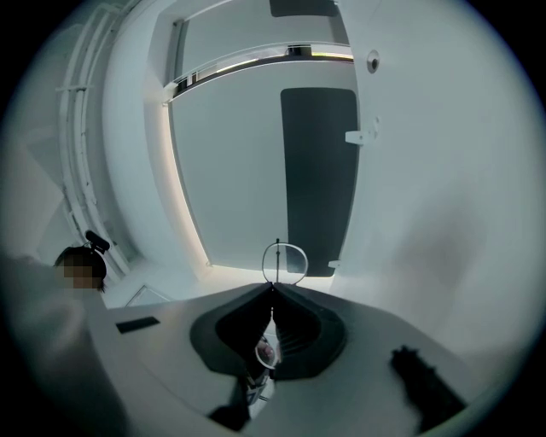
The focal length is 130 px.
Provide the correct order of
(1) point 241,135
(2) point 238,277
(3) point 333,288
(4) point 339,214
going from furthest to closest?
(2) point 238,277 → (3) point 333,288 → (1) point 241,135 → (4) point 339,214

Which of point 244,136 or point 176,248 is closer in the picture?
point 244,136

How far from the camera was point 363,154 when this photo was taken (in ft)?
1.089

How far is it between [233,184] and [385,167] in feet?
2.128

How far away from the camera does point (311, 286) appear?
776 mm

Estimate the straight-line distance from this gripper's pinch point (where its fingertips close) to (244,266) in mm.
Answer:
936

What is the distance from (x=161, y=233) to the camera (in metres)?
0.790

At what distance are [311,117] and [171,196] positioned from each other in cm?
89.4

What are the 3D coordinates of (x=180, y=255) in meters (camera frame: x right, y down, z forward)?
(-0.724, 0.291, 0.846)

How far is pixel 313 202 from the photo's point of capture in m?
0.451

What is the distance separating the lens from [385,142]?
21.9 centimetres

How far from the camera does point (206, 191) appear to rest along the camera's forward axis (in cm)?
71.7

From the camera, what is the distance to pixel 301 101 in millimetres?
302

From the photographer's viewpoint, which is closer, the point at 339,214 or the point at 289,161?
the point at 289,161

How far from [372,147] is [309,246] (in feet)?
1.411

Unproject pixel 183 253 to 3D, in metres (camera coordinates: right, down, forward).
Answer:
(-0.671, 0.261, 0.825)

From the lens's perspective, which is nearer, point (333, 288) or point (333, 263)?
point (333, 263)

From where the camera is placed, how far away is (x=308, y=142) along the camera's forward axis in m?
0.358

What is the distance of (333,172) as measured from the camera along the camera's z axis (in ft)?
1.286

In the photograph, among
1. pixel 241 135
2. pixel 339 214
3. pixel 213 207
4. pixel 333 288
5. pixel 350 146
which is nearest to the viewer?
pixel 350 146

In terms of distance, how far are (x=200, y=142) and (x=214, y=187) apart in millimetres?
267

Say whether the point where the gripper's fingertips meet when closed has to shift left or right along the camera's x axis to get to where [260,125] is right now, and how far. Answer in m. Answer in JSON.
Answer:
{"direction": "left", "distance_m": 0.054}

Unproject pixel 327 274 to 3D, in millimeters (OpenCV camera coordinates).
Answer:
(275, 293, 609)

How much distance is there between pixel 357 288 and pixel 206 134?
37.94 inches

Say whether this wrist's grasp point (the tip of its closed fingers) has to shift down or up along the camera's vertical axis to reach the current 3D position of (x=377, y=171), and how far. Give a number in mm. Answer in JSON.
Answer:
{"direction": "up", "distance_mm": 176}

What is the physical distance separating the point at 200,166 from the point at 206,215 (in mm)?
321

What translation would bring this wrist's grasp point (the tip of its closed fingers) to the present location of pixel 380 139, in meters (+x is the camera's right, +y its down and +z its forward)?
(0.271, -0.249, 0.130)
